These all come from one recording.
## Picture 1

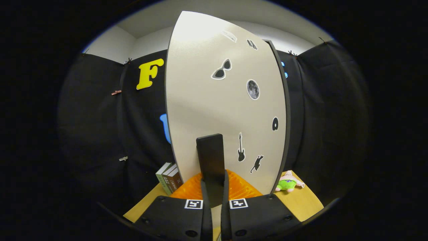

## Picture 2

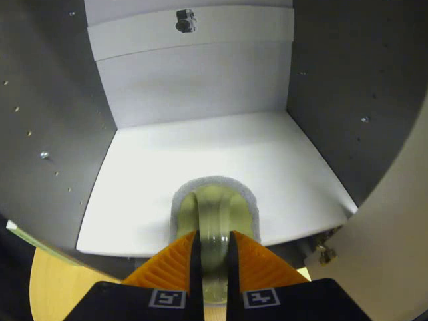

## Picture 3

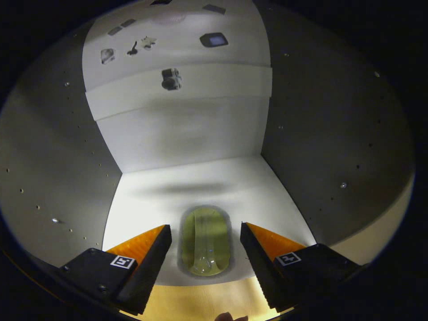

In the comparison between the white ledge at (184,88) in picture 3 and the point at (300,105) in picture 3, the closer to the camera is the point at (300,105) in picture 3.
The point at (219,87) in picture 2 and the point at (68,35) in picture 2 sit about 28 centimetres from each other.
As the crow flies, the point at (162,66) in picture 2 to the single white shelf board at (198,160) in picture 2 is 19 centimetres.
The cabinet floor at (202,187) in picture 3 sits 27 centimetres from the camera.
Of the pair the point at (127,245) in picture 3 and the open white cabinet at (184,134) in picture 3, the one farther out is the open white cabinet at (184,134) in picture 3.
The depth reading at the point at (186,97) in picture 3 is 23 centimetres.
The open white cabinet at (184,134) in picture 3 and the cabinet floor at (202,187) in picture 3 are 12 centimetres apart.
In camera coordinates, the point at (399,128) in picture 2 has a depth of 15 centimetres.
